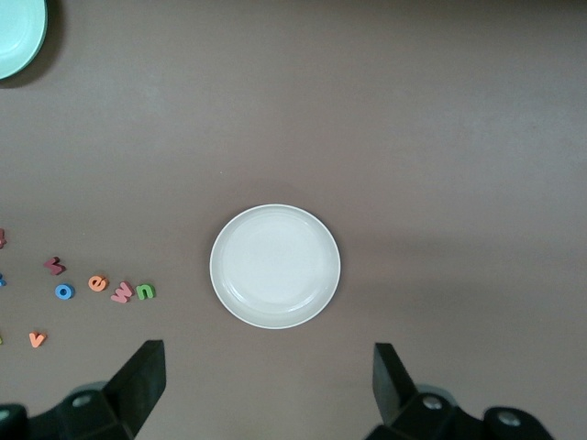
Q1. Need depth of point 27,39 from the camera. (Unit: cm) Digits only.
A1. 49.9

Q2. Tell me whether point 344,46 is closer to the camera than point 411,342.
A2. Yes.

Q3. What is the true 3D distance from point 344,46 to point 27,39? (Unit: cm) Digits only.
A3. 45.1

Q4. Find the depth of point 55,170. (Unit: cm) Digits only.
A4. 53.9

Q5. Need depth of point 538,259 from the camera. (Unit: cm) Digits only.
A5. 57.0

